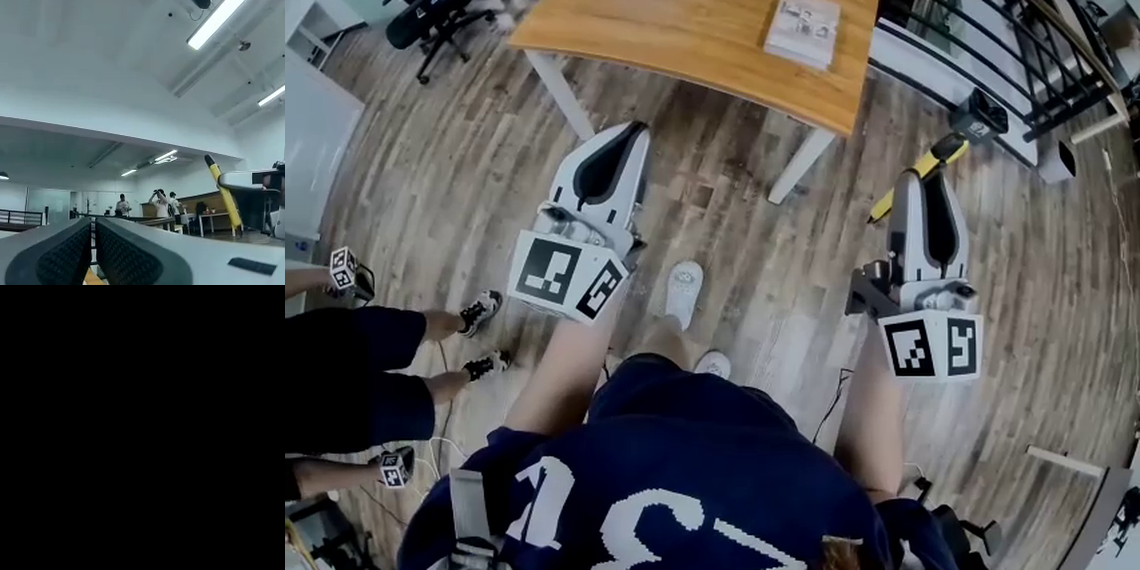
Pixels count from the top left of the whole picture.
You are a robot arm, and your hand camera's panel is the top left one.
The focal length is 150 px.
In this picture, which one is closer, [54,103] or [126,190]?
[54,103]

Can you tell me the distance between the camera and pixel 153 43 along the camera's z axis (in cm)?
263.2

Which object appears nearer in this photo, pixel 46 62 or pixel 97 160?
pixel 46 62

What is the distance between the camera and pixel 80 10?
1.763 metres

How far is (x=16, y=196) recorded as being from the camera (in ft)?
16.685

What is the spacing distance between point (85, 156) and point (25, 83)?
5130 millimetres

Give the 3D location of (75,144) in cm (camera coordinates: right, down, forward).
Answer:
(-247.4, 6.6, 524.2)

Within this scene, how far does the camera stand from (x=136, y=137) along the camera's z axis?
88.73 inches

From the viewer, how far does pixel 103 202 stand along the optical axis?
6835 mm

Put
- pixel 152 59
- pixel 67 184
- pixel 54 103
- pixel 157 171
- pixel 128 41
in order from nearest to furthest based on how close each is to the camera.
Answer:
pixel 54 103 < pixel 128 41 < pixel 152 59 < pixel 67 184 < pixel 157 171

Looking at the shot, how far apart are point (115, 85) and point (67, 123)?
47.58 inches

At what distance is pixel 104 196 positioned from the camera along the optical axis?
22.972 feet

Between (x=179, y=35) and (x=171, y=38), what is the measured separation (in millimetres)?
159

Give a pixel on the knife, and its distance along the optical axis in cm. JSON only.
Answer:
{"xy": [225, 194], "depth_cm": 27.2}

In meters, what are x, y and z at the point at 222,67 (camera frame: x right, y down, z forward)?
(1.914, -1.703, 3.333)

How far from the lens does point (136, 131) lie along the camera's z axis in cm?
230.5

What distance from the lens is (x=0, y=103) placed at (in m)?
1.222

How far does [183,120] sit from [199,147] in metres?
0.643
